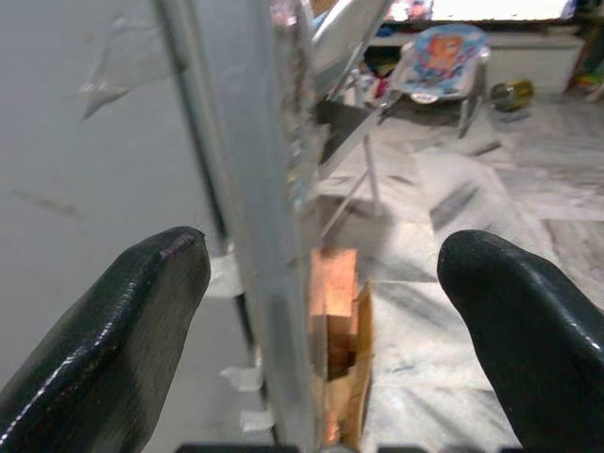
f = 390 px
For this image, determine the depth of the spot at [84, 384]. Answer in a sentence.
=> From where the picture was taken, the spot at [84, 384] is about 5.5 cm away.
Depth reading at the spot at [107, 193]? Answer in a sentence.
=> The range from the camera to the spot at [107, 193] is 20.7 cm.
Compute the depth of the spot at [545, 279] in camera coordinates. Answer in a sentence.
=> The camera is separated from the spot at [545, 279] by 7.0 cm.
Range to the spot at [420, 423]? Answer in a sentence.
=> The range from the camera to the spot at [420, 423] is 79.8 cm.
